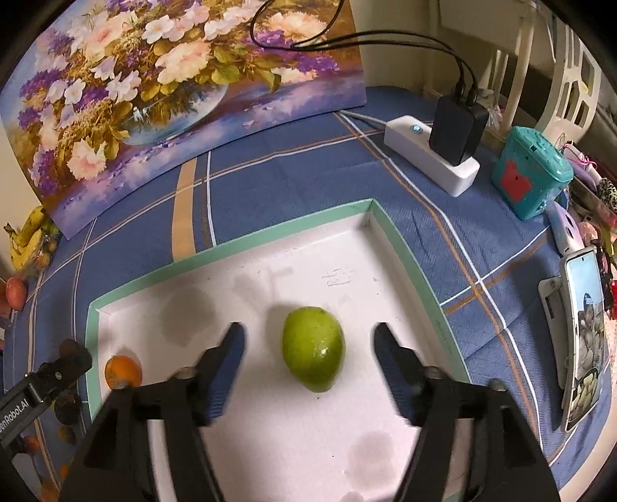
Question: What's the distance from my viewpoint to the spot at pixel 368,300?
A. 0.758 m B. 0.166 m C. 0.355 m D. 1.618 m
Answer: B

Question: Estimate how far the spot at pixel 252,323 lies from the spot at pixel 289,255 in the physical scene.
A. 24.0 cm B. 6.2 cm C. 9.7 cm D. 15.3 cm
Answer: B

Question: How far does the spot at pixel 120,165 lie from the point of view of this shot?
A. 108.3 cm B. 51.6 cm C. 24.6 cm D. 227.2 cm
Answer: C

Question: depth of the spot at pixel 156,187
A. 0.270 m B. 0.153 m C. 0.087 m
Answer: A

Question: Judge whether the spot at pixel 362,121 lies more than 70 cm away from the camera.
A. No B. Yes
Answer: A

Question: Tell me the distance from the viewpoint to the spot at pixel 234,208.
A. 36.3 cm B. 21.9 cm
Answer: B

